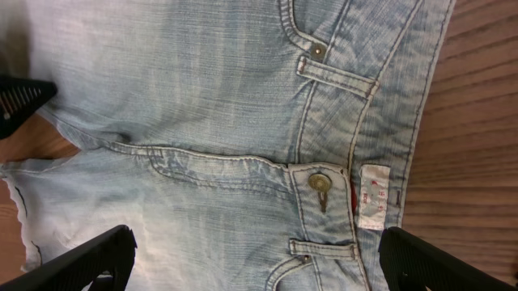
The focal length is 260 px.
Q: Is the gap between the fingertips and the white label at (375,173) smaller than 30 cm?
A: yes
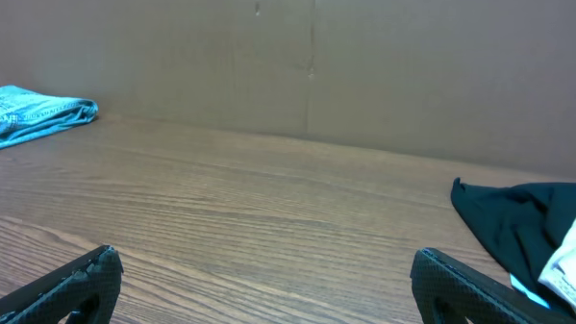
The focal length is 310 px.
Q: Is the gap between the fingertips and the black cloth at (519,217) smaller than 30 cm?
A: no
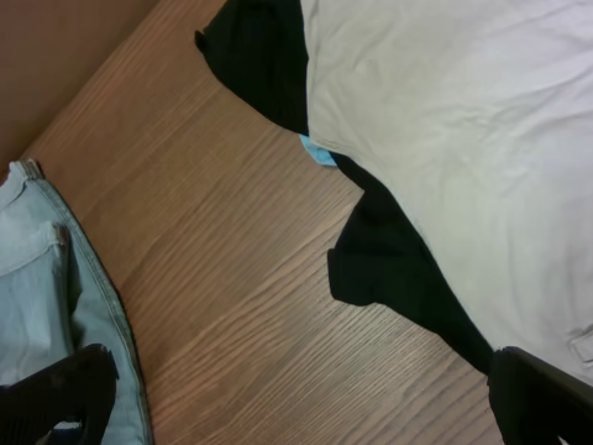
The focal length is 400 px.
Q: Is the gap between the fingertips and the black cloth at (383,271) smaller than 40 cm?
A: yes
